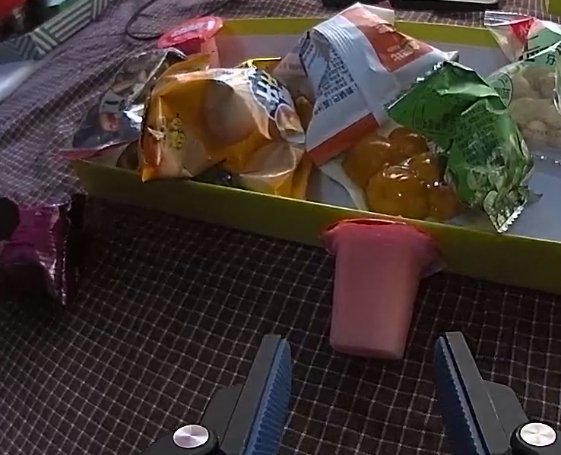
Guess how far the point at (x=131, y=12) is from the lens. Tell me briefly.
About 0.483 metres.
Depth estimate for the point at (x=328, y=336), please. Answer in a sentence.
It's roughly 0.173 metres from the lens.
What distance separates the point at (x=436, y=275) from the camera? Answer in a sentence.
It's 0.178 metres away.
